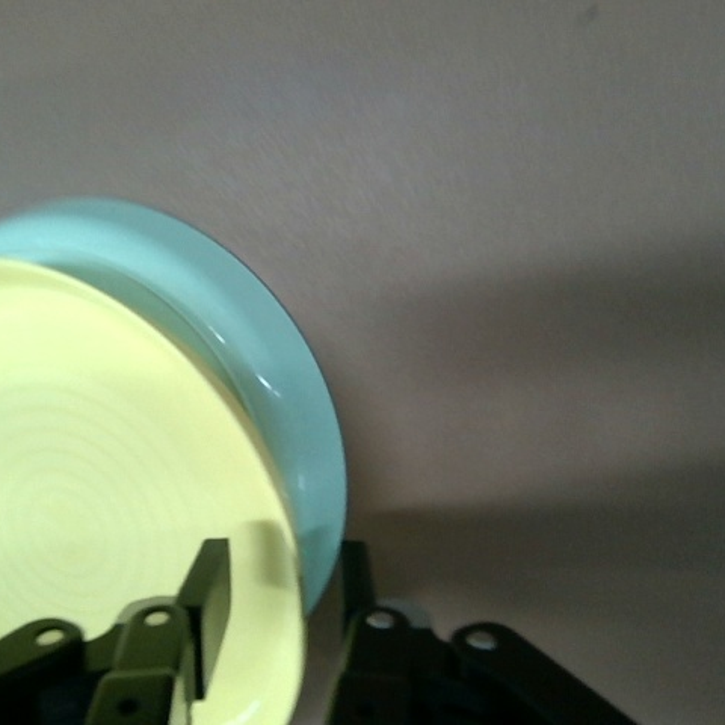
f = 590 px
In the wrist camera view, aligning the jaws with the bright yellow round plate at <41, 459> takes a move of 8cm to the left and 2cm up.
